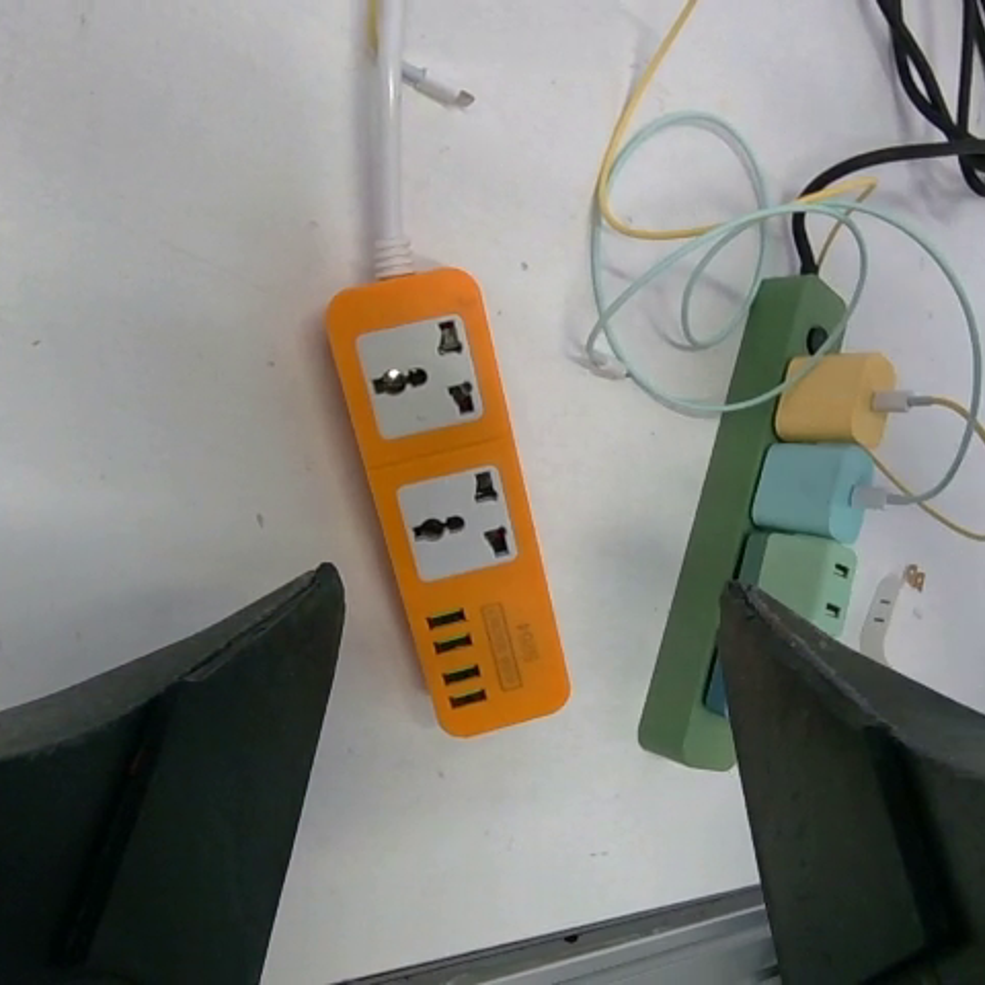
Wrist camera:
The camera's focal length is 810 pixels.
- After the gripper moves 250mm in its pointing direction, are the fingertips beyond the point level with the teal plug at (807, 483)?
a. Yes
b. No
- a.
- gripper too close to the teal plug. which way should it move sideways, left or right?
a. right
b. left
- b.
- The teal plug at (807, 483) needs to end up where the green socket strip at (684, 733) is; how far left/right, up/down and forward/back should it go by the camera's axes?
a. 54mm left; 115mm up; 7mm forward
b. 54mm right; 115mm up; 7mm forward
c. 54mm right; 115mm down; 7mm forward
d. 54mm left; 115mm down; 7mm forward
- d.
